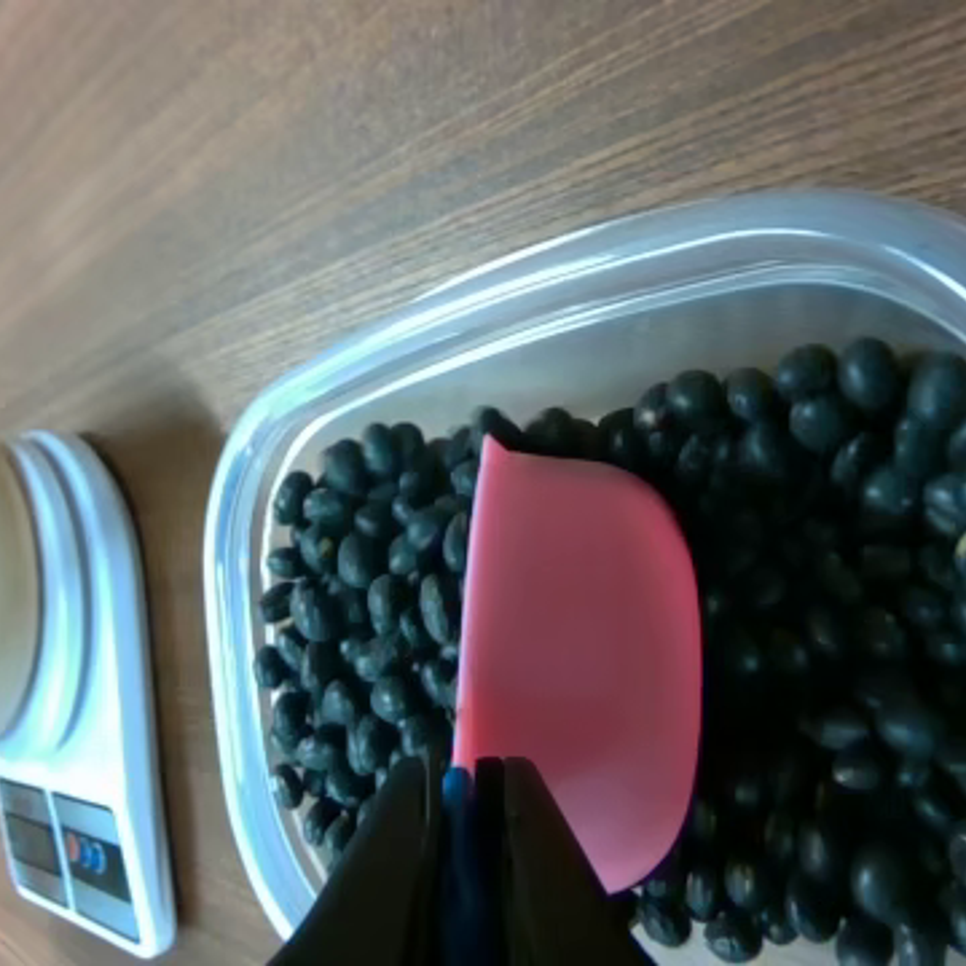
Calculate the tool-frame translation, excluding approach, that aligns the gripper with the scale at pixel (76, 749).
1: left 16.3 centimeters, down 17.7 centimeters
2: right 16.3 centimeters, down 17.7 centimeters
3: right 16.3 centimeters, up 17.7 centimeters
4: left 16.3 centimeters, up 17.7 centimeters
1: left 16.3 centimeters, down 17.7 centimeters
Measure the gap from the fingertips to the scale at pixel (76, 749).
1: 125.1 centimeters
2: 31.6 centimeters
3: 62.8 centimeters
2: 31.6 centimeters
